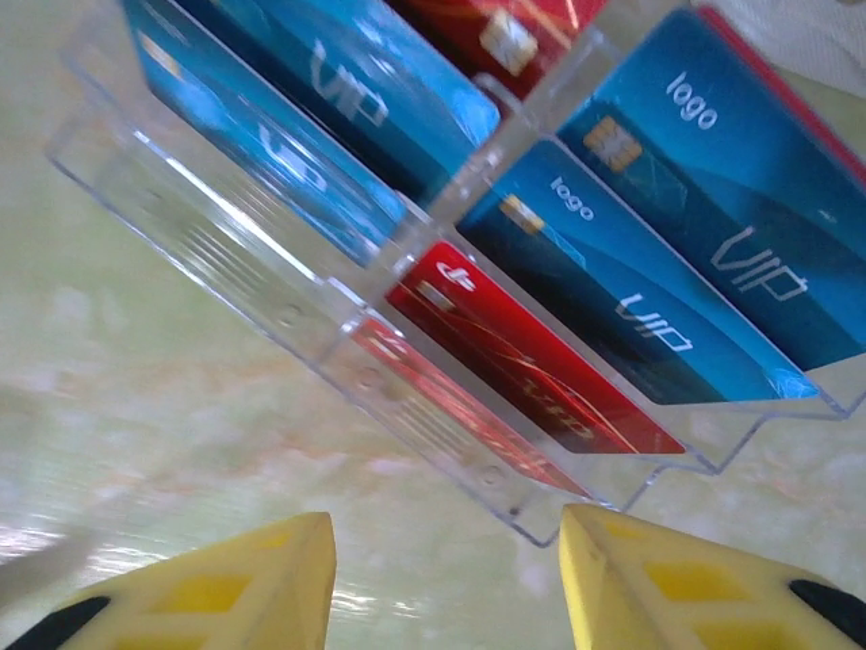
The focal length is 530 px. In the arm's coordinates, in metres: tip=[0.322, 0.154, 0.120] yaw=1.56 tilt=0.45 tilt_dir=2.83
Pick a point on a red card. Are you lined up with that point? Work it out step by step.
Red card: at (447, 297)
Where the gripper would land: (405, 422)
Error right in the picture ~ 0.009 m
Error up in the picture ~ 0.044 m
Picture right, in the arm's axes = (cos(yaw), sin(yaw)) = (cos(1.56), sin(1.56)) = (0.011, 1.000)
Picture up, in the arm's axes = (-sin(yaw), cos(yaw)) = (-1.000, 0.011)
Move = error right * picture right + error up * picture up = 0.009 * (0.011, 1.000) + 0.044 * (-1.000, 0.011) = (-0.044, 0.009) m
Target = tip + move = (0.322, 0.154) + (-0.044, 0.009) = (0.278, 0.163) m
Length of the move = sqrt((-0.044)**2 + 0.009**2) = 0.045 m
Lined up (within 0.02 m)? 0.045 >= 0.02, so no
